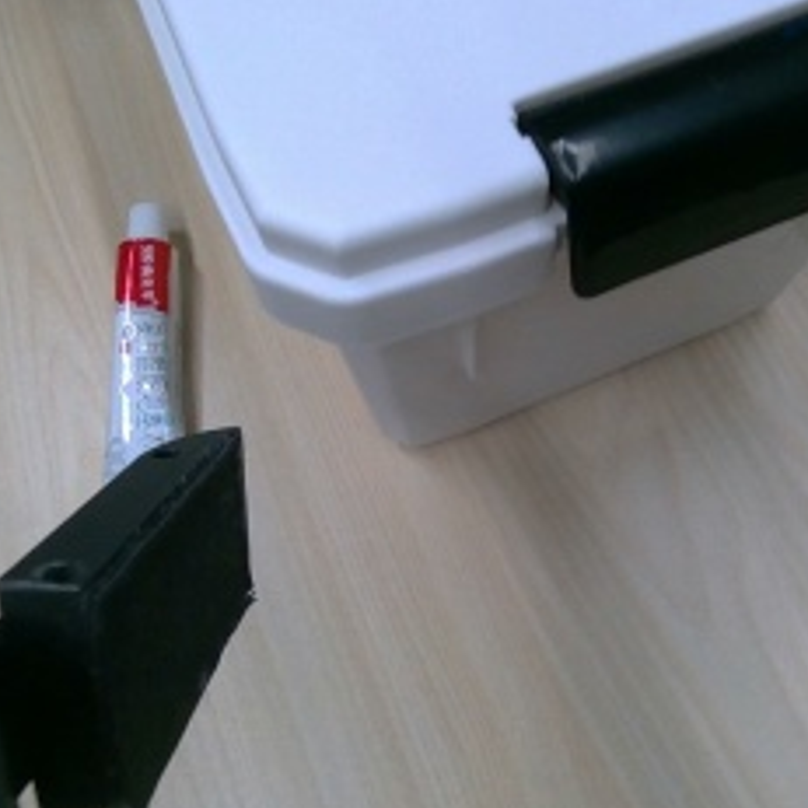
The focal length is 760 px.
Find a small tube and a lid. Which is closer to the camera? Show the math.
Small tube: at (145, 421), depth: about 25.7 cm
Lid: at (351, 96), depth: about 13.9 cm
Comparison: 13.9 < 25.7
Closer: lid
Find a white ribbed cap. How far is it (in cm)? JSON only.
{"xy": [145, 215], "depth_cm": 28.3}
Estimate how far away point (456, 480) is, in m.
0.26
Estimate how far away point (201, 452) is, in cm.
8.6
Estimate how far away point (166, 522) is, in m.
0.07
